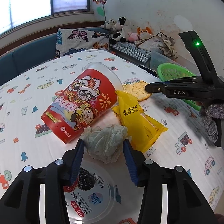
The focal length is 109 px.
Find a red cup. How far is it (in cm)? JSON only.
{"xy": [79, 104], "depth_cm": 13.8}
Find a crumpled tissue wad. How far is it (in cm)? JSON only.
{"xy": [105, 143], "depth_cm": 11.5}
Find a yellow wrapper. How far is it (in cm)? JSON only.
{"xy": [136, 117], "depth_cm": 13.1}
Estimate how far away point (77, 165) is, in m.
0.081
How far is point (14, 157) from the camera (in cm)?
13.8
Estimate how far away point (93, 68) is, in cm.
15.7
